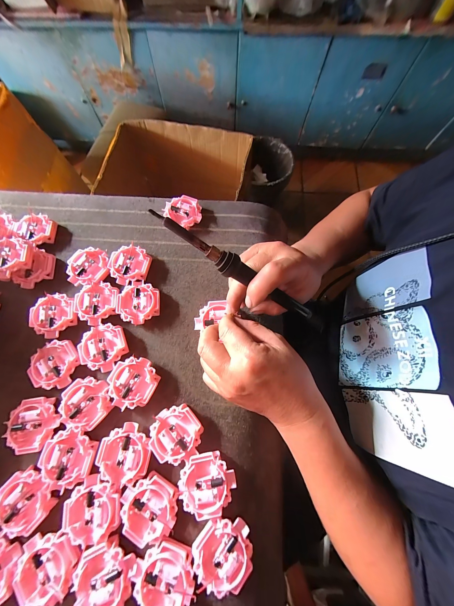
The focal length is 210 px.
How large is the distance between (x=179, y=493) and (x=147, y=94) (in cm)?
133.7

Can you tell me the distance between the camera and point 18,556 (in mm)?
201

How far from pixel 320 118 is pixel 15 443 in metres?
1.43

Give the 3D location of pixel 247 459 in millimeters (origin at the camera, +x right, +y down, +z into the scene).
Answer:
(22, 168, 229)

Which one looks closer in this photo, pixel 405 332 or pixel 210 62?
pixel 405 332

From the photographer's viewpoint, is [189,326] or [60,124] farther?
[60,124]

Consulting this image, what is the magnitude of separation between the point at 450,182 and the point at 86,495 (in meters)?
0.46

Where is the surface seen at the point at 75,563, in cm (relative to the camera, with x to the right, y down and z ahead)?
(-14.1, 24.2, 19.9)

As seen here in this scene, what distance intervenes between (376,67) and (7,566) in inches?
61.74

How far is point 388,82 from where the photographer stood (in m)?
0.90

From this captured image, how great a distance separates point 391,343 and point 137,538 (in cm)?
31.6

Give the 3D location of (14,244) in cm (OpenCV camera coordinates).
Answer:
(-27.4, -7.5, 27.6)

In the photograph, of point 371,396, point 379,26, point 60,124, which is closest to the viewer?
point 371,396

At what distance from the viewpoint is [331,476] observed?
7.79 inches

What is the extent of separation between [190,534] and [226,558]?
40 mm

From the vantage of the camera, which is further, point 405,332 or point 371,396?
point 371,396

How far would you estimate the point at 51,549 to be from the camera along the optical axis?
0.20 meters

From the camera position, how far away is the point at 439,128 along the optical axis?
108.6 cm

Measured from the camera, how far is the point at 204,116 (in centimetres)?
100.6

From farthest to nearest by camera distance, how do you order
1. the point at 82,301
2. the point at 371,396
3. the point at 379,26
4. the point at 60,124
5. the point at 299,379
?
the point at 60,124
the point at 379,26
the point at 82,301
the point at 371,396
the point at 299,379

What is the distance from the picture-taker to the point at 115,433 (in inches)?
8.85

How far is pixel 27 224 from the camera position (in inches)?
11.81

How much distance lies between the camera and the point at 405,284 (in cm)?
21.8
